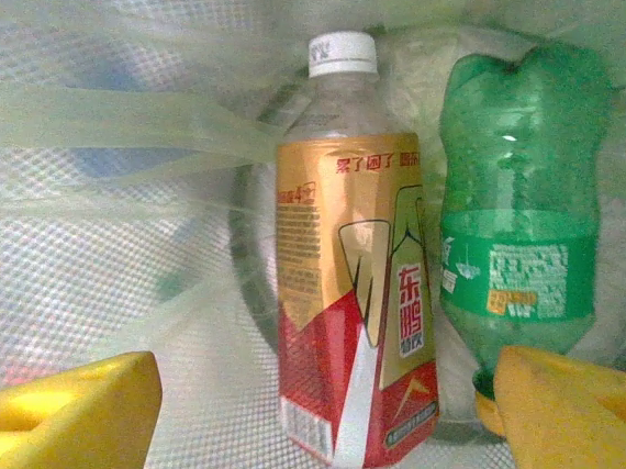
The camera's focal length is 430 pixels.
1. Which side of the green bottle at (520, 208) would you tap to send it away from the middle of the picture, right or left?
left
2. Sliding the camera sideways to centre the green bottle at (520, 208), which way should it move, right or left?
right
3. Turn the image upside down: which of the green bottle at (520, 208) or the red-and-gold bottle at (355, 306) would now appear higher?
the red-and-gold bottle
